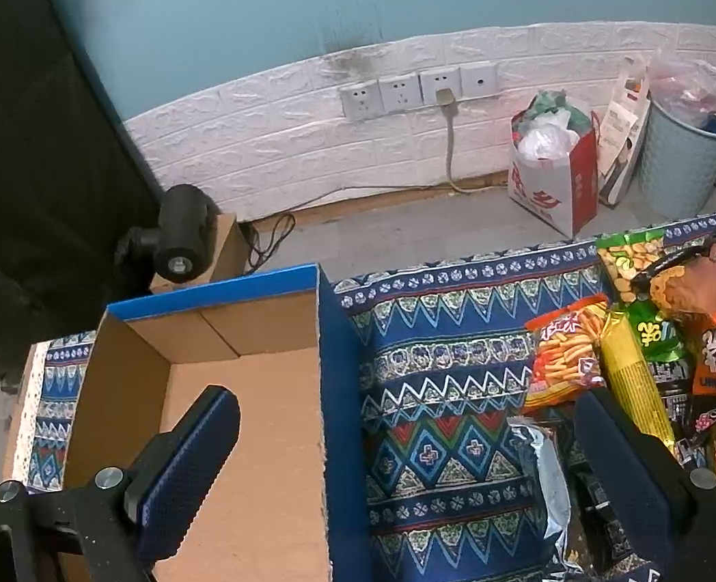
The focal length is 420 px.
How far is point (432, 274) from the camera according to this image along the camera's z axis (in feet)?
1.296

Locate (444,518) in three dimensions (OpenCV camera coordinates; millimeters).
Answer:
(58, 165, 265)

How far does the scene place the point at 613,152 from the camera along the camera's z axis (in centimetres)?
77.5

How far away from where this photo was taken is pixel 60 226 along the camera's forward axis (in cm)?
62.5

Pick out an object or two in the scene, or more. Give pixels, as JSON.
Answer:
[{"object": "cardboard box", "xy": [249, 425]}]

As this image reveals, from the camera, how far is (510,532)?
256 mm

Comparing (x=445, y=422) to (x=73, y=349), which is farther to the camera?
(x=73, y=349)

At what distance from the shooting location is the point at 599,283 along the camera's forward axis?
0.361 m

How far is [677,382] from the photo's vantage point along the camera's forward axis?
268 millimetres

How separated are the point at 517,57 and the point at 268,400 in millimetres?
798

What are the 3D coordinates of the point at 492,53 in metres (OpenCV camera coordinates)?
(0.265, -0.486, 0.728)

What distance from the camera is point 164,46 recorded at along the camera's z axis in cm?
68.5

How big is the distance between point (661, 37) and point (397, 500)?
3.418 feet

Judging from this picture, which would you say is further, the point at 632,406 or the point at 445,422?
the point at 445,422

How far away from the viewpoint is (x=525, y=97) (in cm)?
80.3

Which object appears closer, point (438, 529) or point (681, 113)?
point (438, 529)

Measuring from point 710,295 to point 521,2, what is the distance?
2.310 feet

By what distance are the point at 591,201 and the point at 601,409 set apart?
2.813 ft
